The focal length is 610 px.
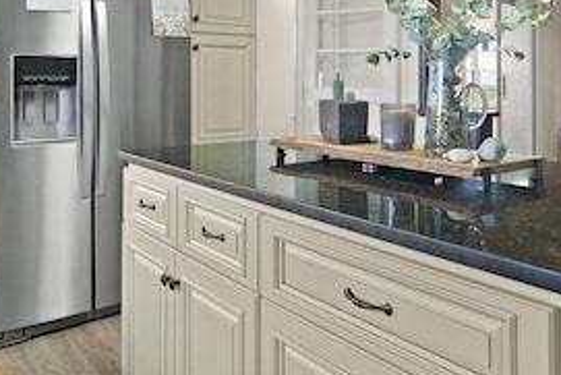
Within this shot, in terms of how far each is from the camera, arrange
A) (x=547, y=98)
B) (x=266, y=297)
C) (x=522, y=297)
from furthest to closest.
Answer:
(x=547, y=98) → (x=266, y=297) → (x=522, y=297)

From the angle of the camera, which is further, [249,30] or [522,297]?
[249,30]

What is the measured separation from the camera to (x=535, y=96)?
6.40 meters

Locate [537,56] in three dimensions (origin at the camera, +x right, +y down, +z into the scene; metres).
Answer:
(2.81, -1.42, 6.36)

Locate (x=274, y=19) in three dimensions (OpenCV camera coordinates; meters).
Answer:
(-0.06, -1.83, 6.50)

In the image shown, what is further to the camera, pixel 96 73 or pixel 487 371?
pixel 96 73

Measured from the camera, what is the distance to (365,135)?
179cm

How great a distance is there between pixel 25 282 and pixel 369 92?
264 cm

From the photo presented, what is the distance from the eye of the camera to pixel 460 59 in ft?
4.88

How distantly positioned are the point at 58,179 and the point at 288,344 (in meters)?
1.83

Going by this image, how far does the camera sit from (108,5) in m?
2.83

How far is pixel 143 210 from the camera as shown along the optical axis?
1.96 m

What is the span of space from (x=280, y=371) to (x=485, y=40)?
907 mm

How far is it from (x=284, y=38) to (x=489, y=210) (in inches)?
218

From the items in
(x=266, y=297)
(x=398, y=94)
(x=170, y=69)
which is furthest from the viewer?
(x=398, y=94)

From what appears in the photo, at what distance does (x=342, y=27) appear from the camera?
4.54 m

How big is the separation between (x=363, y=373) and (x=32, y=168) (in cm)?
206

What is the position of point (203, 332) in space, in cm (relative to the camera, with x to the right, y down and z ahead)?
(-19, 36, 167)

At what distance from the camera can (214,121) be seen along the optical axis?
348cm

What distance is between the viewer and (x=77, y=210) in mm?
2905

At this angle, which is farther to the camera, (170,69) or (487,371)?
(170,69)

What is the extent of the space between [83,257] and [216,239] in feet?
5.13

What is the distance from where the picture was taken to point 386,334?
1.10 metres
